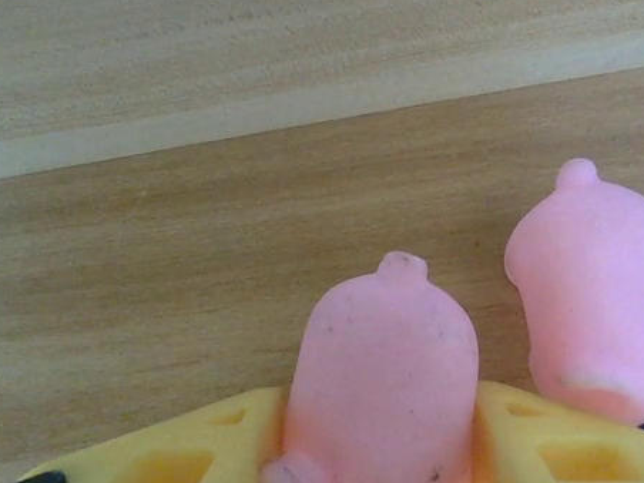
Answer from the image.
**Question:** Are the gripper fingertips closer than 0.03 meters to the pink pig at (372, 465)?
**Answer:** yes

